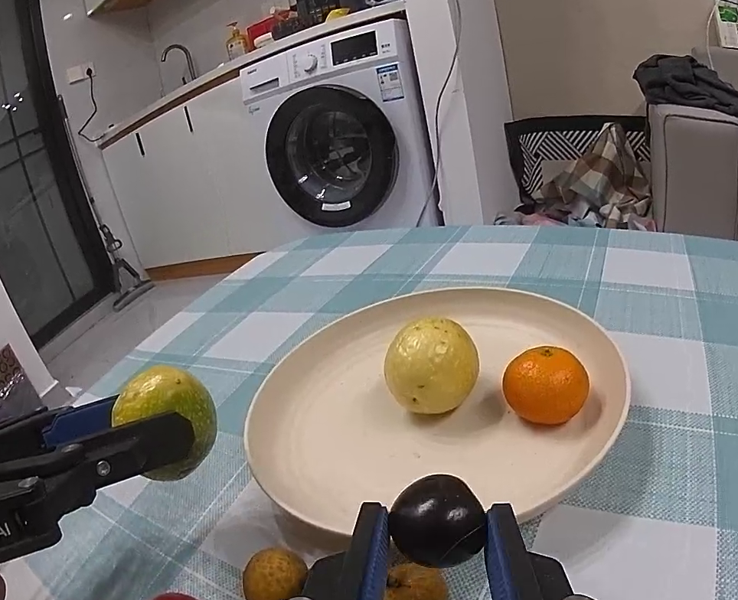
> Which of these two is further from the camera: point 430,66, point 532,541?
Point 430,66.
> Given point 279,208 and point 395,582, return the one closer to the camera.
Point 395,582.
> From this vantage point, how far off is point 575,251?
About 396mm.
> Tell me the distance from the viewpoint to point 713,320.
About 256mm.
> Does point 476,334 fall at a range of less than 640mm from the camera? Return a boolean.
True
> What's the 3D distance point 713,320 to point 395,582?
About 269mm.
